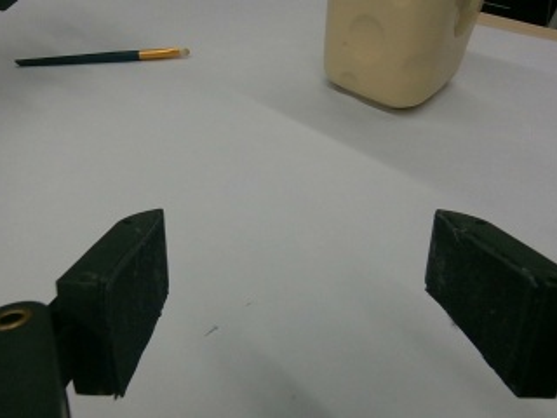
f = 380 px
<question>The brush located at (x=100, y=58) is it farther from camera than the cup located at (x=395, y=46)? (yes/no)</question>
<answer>Yes.</answer>
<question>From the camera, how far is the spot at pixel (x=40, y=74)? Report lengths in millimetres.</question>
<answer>I'd say 316 mm.</answer>
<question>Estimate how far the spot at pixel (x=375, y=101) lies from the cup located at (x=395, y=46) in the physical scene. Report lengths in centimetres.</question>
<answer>Roughly 5 cm.</answer>
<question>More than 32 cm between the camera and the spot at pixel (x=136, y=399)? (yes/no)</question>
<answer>No.</answer>
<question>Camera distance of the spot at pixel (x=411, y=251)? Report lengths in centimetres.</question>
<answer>The camera is 18 cm from the spot at pixel (x=411, y=251).</answer>
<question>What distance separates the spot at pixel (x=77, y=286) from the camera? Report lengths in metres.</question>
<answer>Depth: 0.06 m.</answer>
